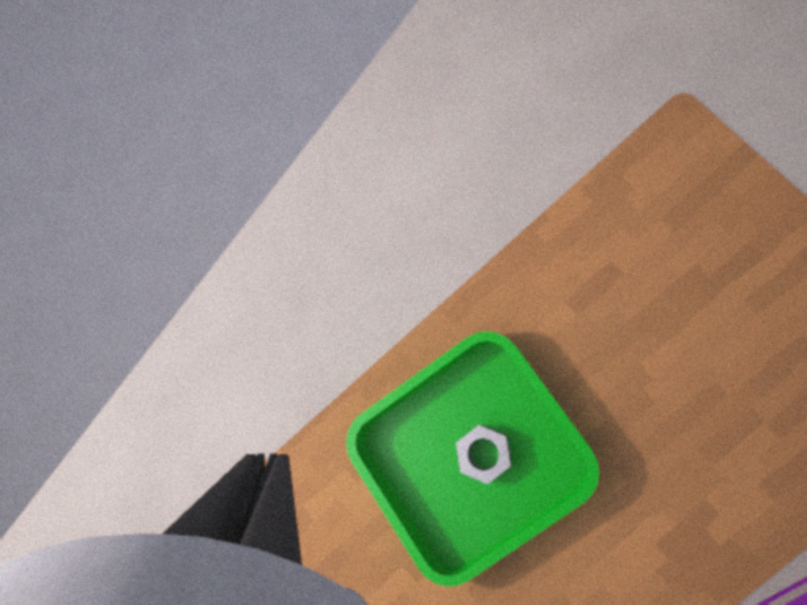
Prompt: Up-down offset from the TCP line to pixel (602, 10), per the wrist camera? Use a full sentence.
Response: Aligning the fingers with pixel (602, 10), as seen in the wrist camera, takes a vertical move of 8.5 cm up.

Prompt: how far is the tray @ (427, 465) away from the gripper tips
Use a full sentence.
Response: From the fingertips, the distance to the tray @ (427, 465) comes to 26.5 cm.

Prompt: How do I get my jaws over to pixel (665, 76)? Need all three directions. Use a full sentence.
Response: From the current fingertip position, pixel (665, 76) is reached by moving 16.9 cm right, 5.1 cm up and 29.5 cm forward.

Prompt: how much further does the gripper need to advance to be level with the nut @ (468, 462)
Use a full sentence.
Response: The along-axis distance from the fingertips to the nut @ (468, 462) works out to 20.3 cm.

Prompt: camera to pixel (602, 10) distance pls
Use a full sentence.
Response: The camera sees pixel (602, 10) at a depth of 39.8 cm.

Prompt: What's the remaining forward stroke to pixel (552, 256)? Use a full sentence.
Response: Ignoring sideways offset, pixel (552, 256) is ahead of the fingertips along the gripper's axis by 26.1 cm.

